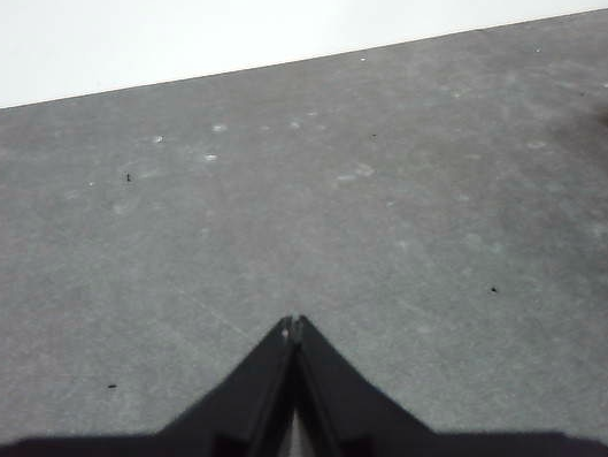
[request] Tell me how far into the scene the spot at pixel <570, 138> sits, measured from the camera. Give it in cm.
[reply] 46.3
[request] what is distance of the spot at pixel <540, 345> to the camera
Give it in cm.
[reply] 27.2
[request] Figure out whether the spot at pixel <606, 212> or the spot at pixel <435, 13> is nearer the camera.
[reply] spot at pixel <606, 212>
